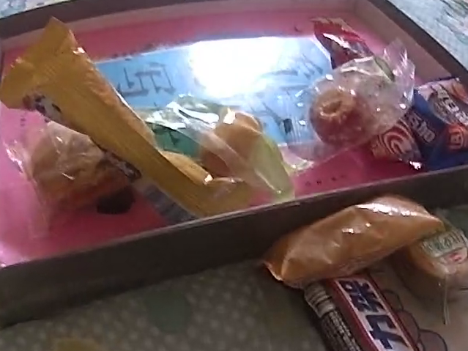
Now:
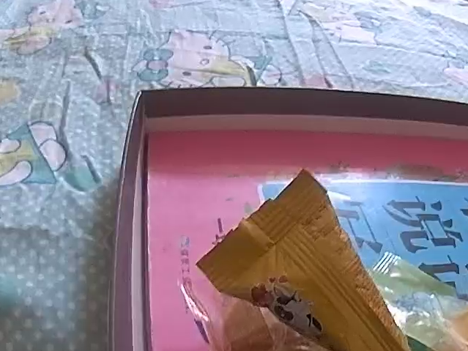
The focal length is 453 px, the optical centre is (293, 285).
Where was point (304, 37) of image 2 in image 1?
out of view
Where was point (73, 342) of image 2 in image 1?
out of view
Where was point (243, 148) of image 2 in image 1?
hidden
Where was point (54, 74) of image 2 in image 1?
out of view
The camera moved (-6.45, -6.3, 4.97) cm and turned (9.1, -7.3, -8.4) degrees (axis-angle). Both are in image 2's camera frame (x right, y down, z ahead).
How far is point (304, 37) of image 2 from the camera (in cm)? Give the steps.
Match in image 1: out of view, so can't triangulate
Depth by eye ≈ 36.0 cm
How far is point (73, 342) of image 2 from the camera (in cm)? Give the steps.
Match in image 1: out of view, so can't triangulate
Depth by eye ≈ 15.9 cm
